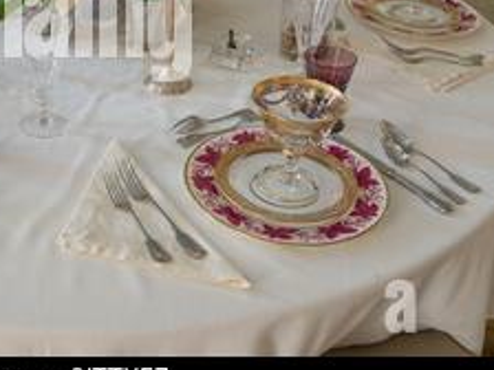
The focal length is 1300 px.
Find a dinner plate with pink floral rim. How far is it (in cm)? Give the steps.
Pixel: (259, 225)
Edges: (186, 175), (384, 212)
Apparent size = √((384 - 186)² + (212 - 175)²) = 201 px
Actual size ≈ 28.1 cm
Depth = focal length · actual size / apparent size = 1300 · 28.1 / 201 = 181.7 cm
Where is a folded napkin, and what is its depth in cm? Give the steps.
Pixel: (129, 238)
Edges: (80, 203), (248, 287)
Apparent size = √((248 - 80)² + (287 - 203)²) = 188 px
Actual size ≈ 25.0 cm
Depth = focal length · actual size / apparent size = 1300 · 25.0 / 188 = 172.9 cm
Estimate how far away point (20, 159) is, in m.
1.92
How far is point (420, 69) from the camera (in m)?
2.18
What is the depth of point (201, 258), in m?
1.70
